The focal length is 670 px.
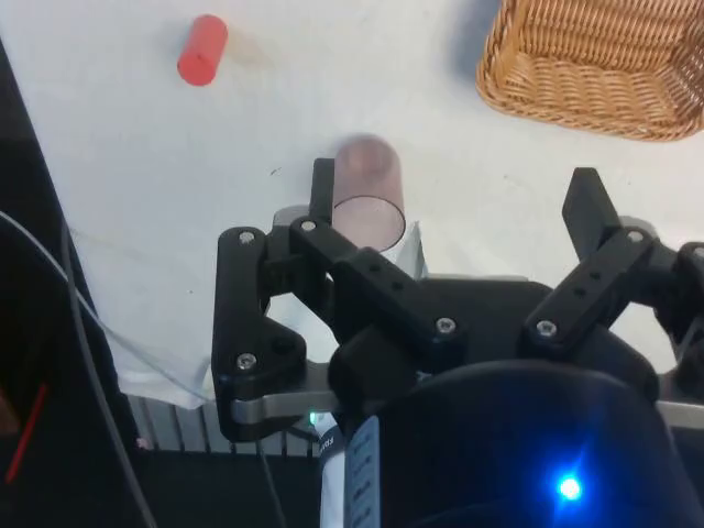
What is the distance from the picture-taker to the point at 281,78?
1.901 ft

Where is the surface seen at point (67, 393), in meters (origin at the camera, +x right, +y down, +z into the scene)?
(-0.470, 0.193, 1.108)

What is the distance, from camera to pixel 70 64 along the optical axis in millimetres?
573

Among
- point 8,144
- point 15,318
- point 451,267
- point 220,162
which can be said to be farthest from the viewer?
point 15,318

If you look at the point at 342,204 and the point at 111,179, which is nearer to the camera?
the point at 342,204

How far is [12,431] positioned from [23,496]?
0.104 meters

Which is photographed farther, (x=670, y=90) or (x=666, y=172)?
(x=666, y=172)

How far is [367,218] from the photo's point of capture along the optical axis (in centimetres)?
56.9

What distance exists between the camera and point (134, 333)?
2.770 feet

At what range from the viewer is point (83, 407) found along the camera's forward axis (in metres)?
1.097

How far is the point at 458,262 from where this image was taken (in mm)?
731

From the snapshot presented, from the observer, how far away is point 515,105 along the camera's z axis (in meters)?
0.533

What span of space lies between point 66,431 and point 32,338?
0.609 ft

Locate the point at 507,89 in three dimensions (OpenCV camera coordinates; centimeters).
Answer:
(12.2, -14.8, 53.6)

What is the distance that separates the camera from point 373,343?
0.463ft

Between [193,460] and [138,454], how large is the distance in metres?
0.086

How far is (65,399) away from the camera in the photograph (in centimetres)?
110.2

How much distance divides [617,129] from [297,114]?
273 millimetres

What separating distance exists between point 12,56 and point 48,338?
696mm

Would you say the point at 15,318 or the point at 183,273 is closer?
the point at 183,273

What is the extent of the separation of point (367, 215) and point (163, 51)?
218mm

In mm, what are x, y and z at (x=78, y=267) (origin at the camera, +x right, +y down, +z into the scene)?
(-311, -9, 760)

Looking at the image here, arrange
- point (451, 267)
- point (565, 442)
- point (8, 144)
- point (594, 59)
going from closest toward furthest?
point (565, 442), point (594, 59), point (451, 267), point (8, 144)
